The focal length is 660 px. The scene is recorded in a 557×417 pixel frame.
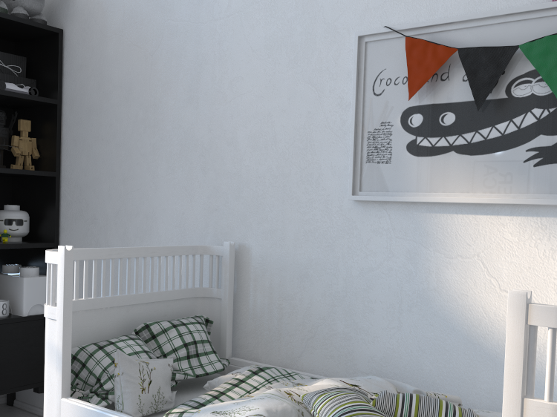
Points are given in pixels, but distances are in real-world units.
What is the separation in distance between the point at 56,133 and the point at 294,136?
1.23m

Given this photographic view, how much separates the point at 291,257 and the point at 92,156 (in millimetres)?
1083

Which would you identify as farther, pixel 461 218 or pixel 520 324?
pixel 461 218

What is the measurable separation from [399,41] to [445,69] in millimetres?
165

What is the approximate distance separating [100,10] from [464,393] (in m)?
2.02

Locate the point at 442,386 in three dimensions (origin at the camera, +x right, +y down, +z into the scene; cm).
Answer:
(45, 49, 178)

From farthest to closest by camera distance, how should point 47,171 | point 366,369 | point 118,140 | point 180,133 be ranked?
point 47,171
point 118,140
point 180,133
point 366,369

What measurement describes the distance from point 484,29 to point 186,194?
118cm

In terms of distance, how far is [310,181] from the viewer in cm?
206

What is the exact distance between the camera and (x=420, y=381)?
1.82 meters

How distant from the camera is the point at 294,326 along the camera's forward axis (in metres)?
2.09

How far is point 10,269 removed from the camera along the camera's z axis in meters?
2.86

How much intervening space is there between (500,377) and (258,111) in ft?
3.67

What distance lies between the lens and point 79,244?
2.77 meters

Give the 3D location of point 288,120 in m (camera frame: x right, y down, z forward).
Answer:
(0.03, -0.28, 2.12)

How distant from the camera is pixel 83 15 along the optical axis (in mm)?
2776

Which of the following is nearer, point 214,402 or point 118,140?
point 214,402

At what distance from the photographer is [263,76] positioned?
2.19m

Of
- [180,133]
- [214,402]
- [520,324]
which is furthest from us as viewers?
[180,133]

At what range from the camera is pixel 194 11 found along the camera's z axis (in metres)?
2.38

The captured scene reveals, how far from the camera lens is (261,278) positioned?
2.17 metres

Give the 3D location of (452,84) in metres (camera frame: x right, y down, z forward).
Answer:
(0.46, -0.33, 1.76)

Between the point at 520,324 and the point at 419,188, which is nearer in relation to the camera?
the point at 520,324
